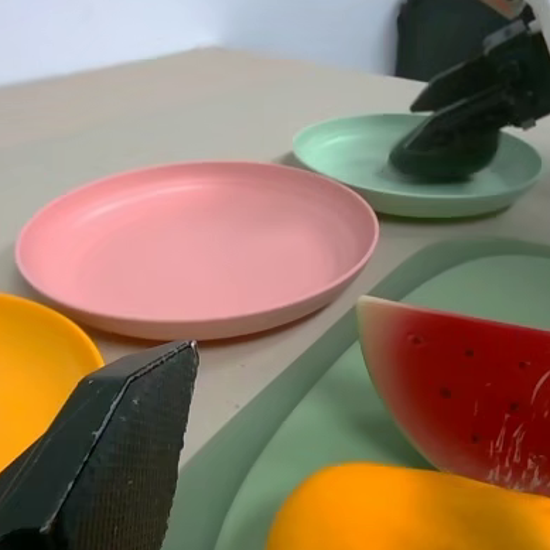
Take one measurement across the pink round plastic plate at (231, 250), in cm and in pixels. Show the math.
Actual size ≈ 18.6 cm
Edges: (16, 250), (372, 250)
Apparent size = 372 - 16 = 356 px
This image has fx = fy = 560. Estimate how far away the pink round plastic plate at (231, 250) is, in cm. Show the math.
Distance = focal length * actual size / apparent size = 560 * 18.6 / 356 = 29.3 cm
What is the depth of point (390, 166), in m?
0.44
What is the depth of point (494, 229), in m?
0.36
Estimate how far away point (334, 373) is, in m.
0.24
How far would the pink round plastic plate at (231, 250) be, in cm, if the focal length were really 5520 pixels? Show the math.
Distance = focal length * actual size / apparent size = 5520 * 18.6 / 356 = 288.4 cm
